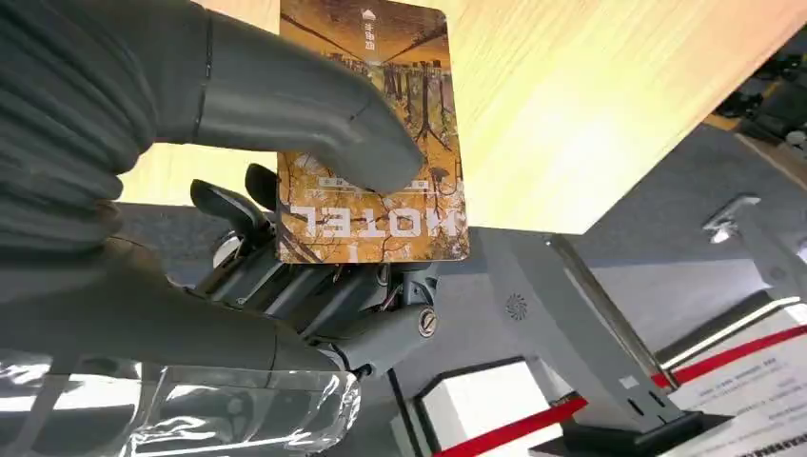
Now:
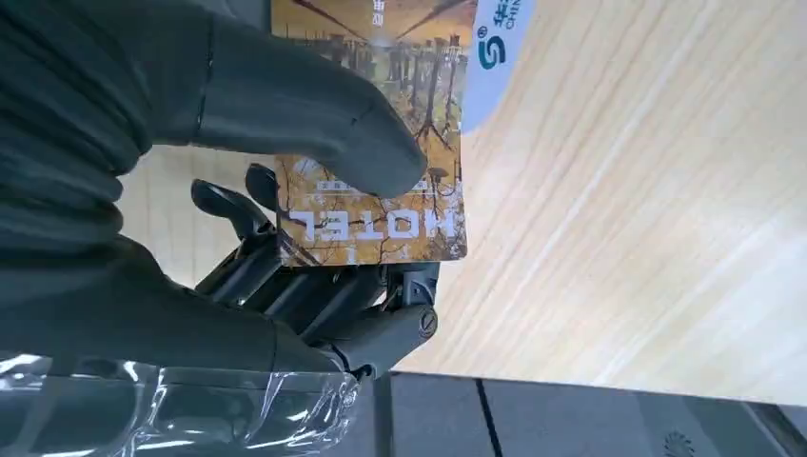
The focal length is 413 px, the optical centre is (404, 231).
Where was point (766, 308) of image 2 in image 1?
[524, 146]
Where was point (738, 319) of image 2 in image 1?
[507, 155]
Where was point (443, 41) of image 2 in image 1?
moved
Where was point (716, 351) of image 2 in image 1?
[496, 183]
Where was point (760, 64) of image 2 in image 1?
out of view
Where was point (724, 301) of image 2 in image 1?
[495, 139]
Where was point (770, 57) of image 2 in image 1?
out of view
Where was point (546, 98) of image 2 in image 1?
out of view
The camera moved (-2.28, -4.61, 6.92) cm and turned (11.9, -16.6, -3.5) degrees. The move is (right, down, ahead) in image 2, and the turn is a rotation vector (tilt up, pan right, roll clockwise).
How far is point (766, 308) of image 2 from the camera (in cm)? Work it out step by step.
In image 1: (524, 146)
Lens distortion: small
Corrected for the turn = (524, 146) rotated by (-11.9, 16.6, 3.5) degrees = (669, 240)
Shift in x = 669 - 766 = -97 px
Pixels from centre = 669 - 404 = 265 px
Depth = (focal length * move right - pixels from centre * move ahead) / shift = (413 * (-2.28) - 265 * 6.92) / (-97) = (-941.64 - 1833.8) / (-97) = -2775.44 / (-97) = 28.6 cm
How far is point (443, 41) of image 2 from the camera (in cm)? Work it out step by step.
In image 1: it moved, so can't triangulate
Depth: about 11.8 cm
